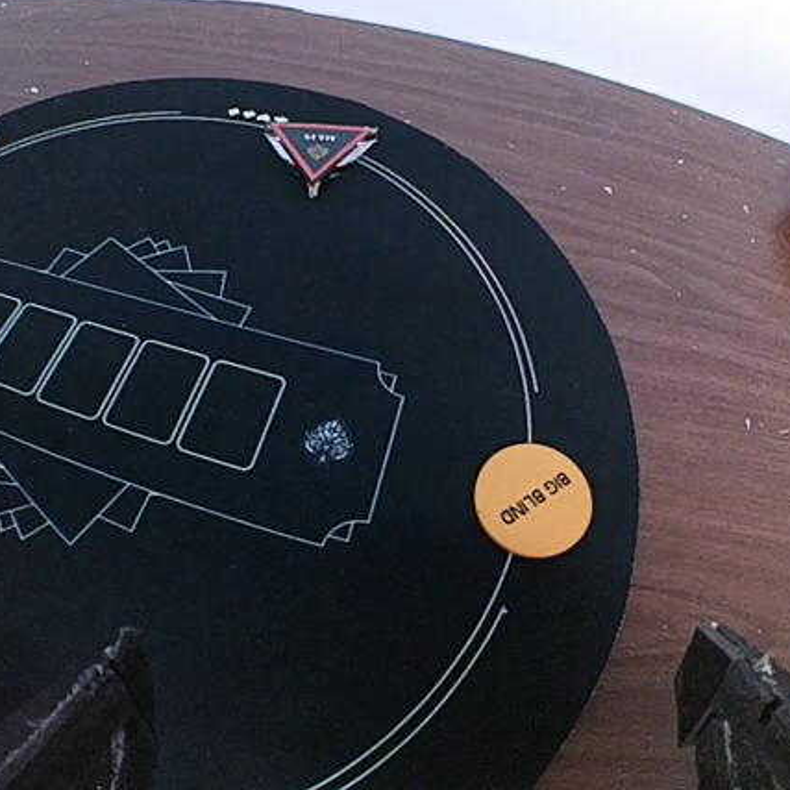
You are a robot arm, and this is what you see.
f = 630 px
How far sideways must you move the gripper to be aligned with the orange disc? Use centimetres. Count right as positive.
+4.6
how much further forward from the gripper tips to the orange disc
Use centimetres.
13.5
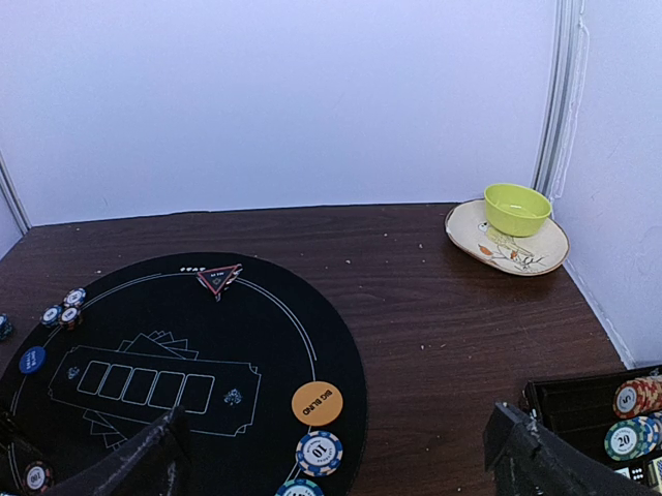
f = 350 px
How far sideways must you move the gripper to be aligned with the chip at (x=318, y=448)? Use centimetres. Count right as positive.
-1.8
how much further forward from the gripper tips to the chip at (x=318, y=448)
Use centimetres.
11.2
